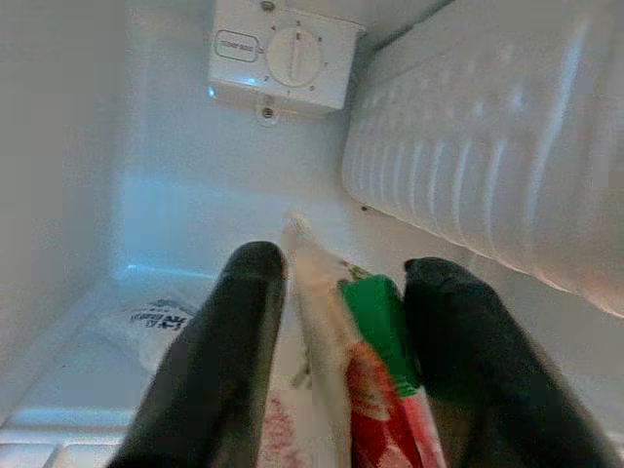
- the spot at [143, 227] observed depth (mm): 273
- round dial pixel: [284, 54]
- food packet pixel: [366, 391]
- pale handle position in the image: Not visible.
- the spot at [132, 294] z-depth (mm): 264
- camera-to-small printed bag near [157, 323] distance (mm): 235
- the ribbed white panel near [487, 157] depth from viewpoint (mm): 121
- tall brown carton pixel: Not in view.
